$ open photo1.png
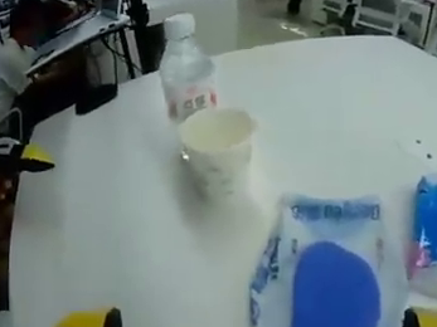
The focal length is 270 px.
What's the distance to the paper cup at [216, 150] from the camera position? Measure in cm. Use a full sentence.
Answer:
Along the camera's viewing axis, the paper cup at [216, 150] is 23.1cm out.
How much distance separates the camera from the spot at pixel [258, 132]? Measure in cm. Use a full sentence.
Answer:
The camera is separated from the spot at pixel [258, 132] by 36.9cm.
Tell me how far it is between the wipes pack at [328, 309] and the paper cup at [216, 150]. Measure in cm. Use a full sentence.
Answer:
The paper cup at [216, 150] lies at a distance from the wipes pack at [328, 309] of about 16.3cm.
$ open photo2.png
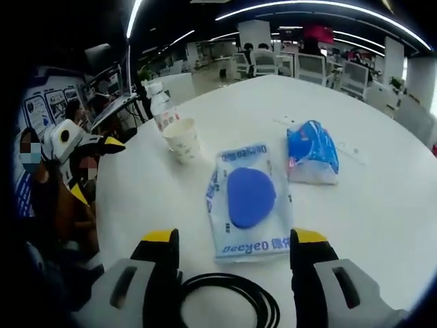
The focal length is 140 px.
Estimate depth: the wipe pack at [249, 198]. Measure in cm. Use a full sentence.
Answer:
As far as I can tell, the wipe pack at [249, 198] is 21.5cm from the camera.
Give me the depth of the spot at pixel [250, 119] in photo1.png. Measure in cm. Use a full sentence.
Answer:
The camera is separated from the spot at pixel [250, 119] in photo1.png by 24.9cm.
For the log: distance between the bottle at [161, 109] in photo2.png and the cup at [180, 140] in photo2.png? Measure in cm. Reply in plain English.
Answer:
Straight-line distance, the bottle at [161, 109] in photo2.png to the cup at [180, 140] in photo2.png: 9.4cm.
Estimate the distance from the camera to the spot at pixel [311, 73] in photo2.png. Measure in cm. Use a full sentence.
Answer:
The distance from the camera to the spot at pixel [311, 73] in photo2.png comes out to 171.5cm.
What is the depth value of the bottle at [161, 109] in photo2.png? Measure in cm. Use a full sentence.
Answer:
Seen from the camera, the bottle at [161, 109] in photo2.png lies at a depth of 26.9cm.
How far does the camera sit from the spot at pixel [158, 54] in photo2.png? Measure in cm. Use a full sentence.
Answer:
The spot at pixel [158, 54] in photo2.png appears at a camera distance of 333.9cm.
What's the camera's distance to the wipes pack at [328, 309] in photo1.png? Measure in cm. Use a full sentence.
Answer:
The camera depth at the wipes pack at [328, 309] in photo1.png is 17.2cm.
